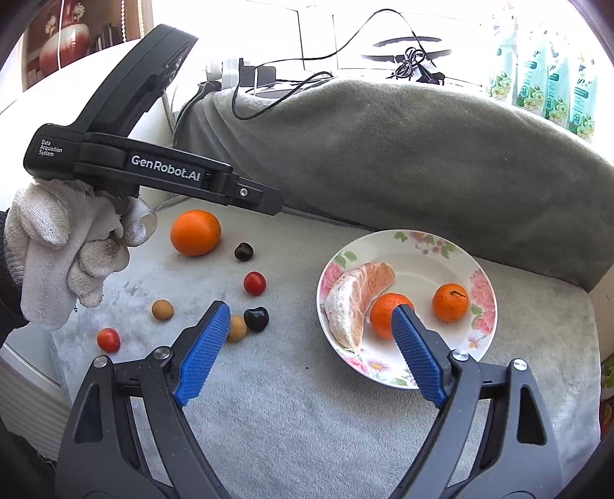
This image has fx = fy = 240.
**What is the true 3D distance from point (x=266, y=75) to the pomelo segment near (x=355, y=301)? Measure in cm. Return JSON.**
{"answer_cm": 37.4}

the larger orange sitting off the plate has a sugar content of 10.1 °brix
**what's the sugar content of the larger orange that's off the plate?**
10.1 °brix

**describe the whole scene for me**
a table covered in grey fabric holds a floral plate of citrus fruit on the right and a scatter of small round fruits on the left. a hand in a pale work glove holds a black device labelled genrobot.ai, while another gripper's blue-padded jaws reach in from the bottom. behind the table there's a raised grey-covered surface with black cables and a row of light green and white packages on it.

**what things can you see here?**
there's a flowered plate with a peeled citrus segment and two small orange fruits, a larger orange, some small red, brown and dark fruits, a gloved hand holding a black device, black gripper jaws with blue pads, cables, and some bottles or packs at the back.

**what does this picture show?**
it shows a gripper's view of a grey-covered table with fruit on and around a floral plate, and a gloved hand holding a second black device on the left.

